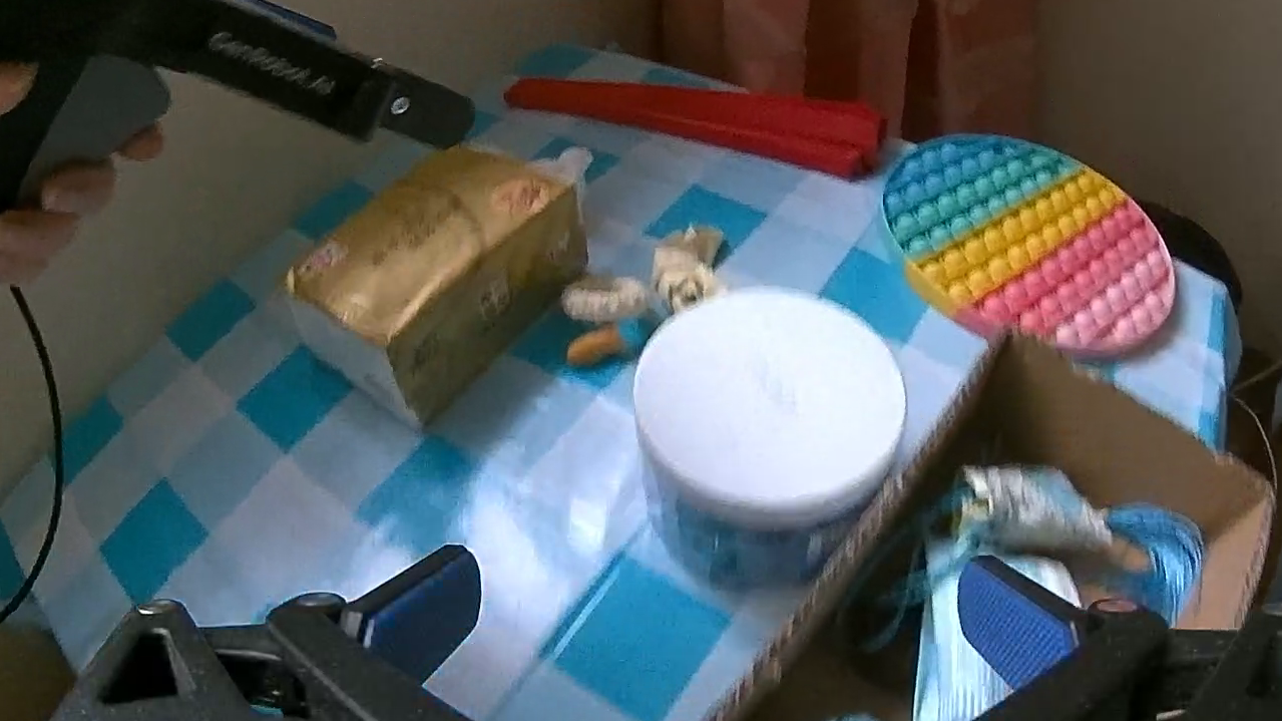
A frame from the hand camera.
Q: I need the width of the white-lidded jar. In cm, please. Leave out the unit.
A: 8.9
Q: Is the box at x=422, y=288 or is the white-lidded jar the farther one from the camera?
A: box
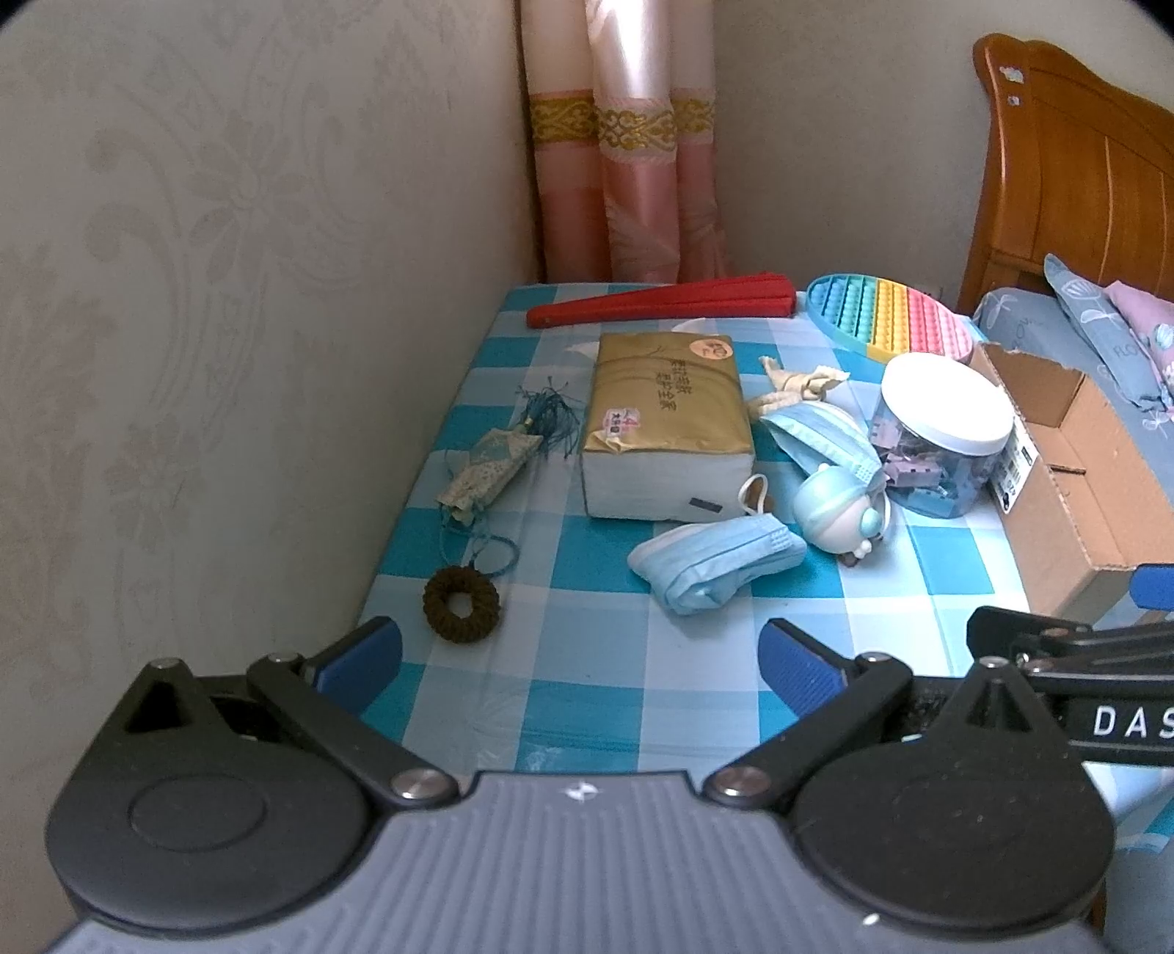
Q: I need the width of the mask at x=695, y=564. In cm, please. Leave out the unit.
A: 3.9
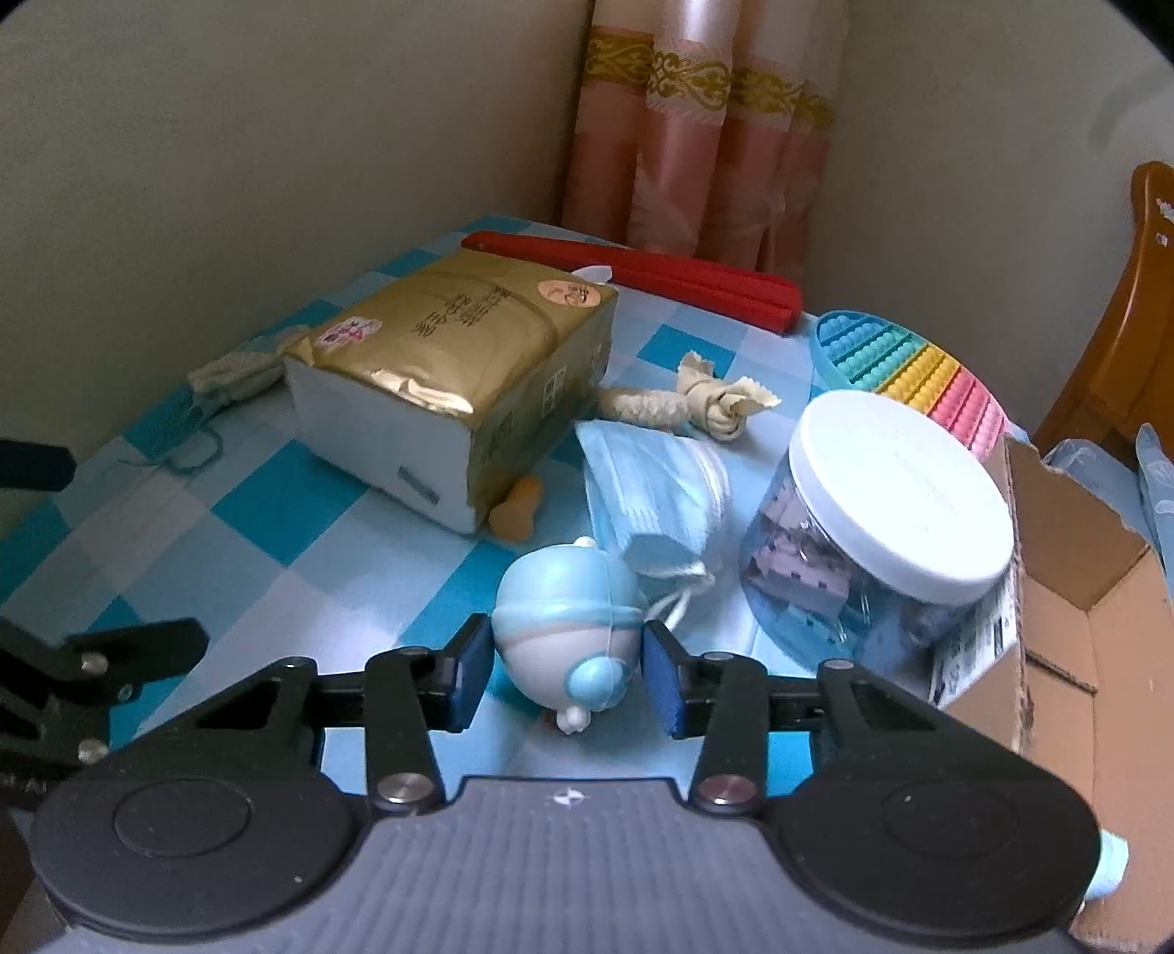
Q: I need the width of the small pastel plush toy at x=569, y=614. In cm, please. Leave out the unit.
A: 4.3
